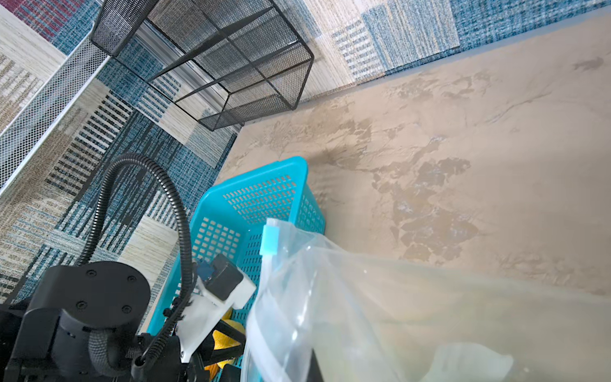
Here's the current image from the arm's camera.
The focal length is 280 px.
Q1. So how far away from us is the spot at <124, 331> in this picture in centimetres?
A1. About 18.9 centimeters

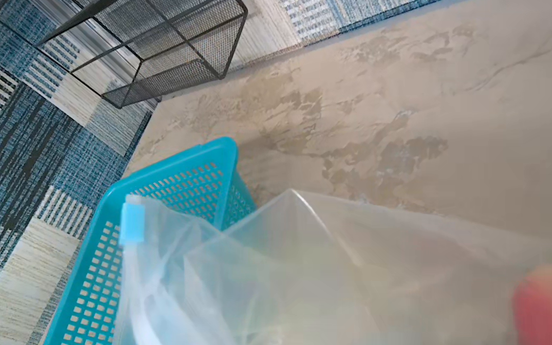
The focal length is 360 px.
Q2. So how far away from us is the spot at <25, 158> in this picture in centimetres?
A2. About 66.2 centimeters

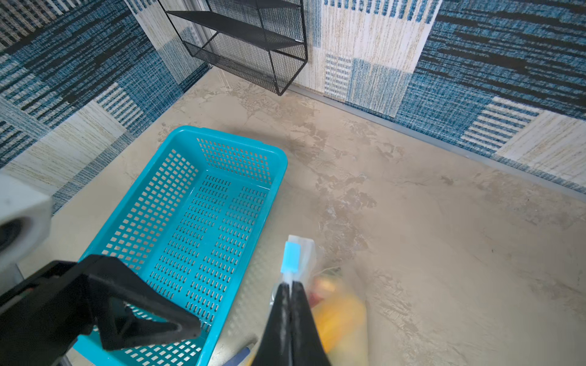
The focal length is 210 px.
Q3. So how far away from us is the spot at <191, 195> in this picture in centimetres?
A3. About 47.0 centimeters

